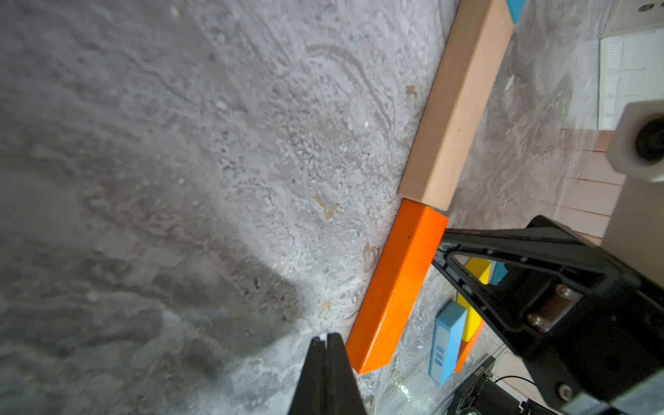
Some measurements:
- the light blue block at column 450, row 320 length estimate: 85 mm.
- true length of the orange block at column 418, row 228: 88 mm.
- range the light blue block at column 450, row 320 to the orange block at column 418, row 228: 137 mm.
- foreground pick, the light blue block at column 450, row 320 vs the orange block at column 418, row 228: The orange block.
